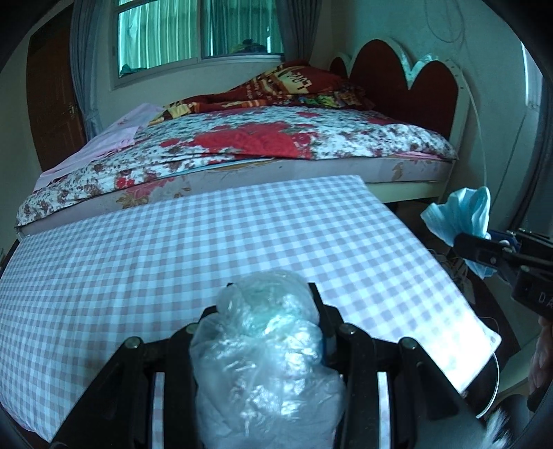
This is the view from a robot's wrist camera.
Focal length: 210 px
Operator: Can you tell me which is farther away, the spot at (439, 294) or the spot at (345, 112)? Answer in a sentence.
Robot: Out of the spot at (439, 294) and the spot at (345, 112), the one further from the camera is the spot at (345, 112).
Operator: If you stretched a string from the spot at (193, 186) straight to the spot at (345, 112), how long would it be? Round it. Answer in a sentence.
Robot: Measured in 3D, the distance from the spot at (193, 186) to the spot at (345, 112) is 99cm.
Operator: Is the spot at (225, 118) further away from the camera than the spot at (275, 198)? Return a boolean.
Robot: true
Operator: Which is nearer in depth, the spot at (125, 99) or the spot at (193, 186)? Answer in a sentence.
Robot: In this photo, of the spot at (125, 99) and the spot at (193, 186), the one closer to the camera is the spot at (193, 186).
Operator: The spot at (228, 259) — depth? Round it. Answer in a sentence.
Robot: As far as I can tell, the spot at (228, 259) is 31cm from the camera.
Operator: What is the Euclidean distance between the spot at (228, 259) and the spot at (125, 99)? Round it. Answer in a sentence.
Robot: The segment joining the spot at (228, 259) and the spot at (125, 99) has a length of 195cm.
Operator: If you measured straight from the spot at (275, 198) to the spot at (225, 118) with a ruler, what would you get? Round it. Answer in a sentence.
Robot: As the crow flies, the spot at (275, 198) to the spot at (225, 118) is 58cm.
